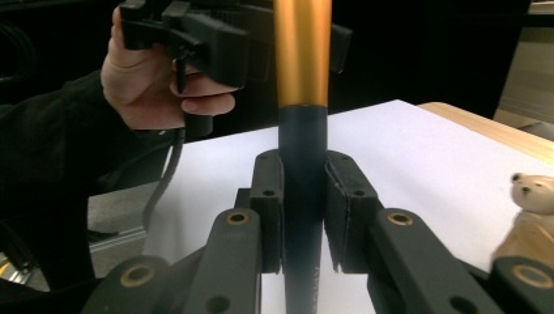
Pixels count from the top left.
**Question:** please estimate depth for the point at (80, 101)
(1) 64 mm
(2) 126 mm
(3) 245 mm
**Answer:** 3

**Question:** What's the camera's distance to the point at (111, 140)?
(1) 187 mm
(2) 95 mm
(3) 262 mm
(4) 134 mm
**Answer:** 3

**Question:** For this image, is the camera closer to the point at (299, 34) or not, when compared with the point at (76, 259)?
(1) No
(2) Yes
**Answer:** 2

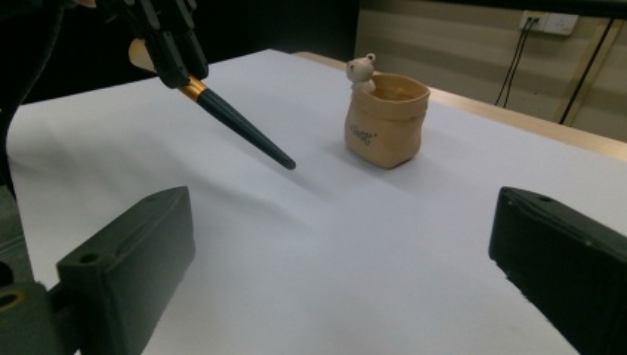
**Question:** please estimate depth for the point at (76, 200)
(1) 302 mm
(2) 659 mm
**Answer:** 1

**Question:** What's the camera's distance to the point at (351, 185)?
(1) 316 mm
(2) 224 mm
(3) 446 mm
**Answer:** 1

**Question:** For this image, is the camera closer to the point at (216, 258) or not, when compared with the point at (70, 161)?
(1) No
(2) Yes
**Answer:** 2

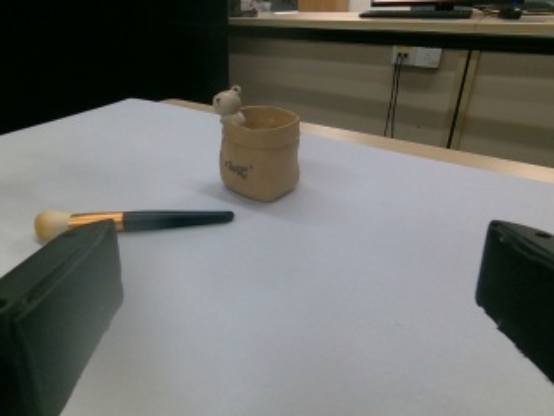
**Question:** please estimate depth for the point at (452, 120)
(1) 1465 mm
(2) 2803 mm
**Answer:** 1

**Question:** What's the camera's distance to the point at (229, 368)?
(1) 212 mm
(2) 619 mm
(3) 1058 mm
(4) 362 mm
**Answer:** 1

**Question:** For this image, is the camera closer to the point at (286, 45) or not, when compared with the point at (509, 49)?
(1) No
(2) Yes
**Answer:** 1

